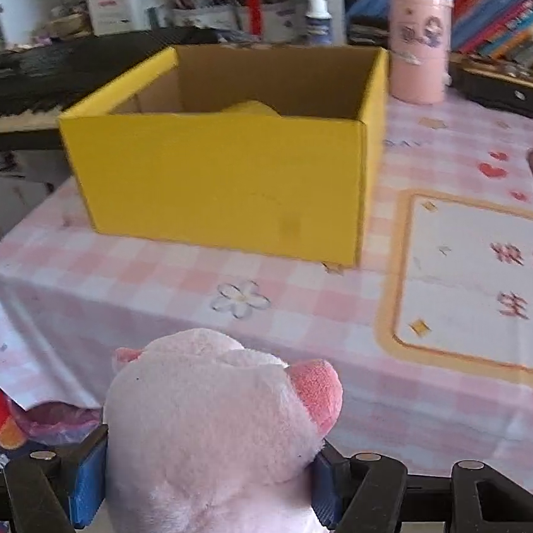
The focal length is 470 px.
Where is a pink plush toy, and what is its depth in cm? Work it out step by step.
Position in the image: (218, 429)
Edge pixels: (109, 443), (316, 452)
Size in pixels = sqrt((316 - 109)**2 + (452 - 443)**2) = 207 px
True size ~ 5.3 cm
Distance = focal length * true size / size in pixels = 470 * 5.3 / 207 = 12.0 cm
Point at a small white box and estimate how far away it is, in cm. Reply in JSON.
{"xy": [106, 4], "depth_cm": 83.9}
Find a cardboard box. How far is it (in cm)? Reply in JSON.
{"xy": [165, 164], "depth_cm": 33.5}
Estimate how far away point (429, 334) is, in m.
0.286
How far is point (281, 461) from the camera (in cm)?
10.9
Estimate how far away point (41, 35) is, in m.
1.010
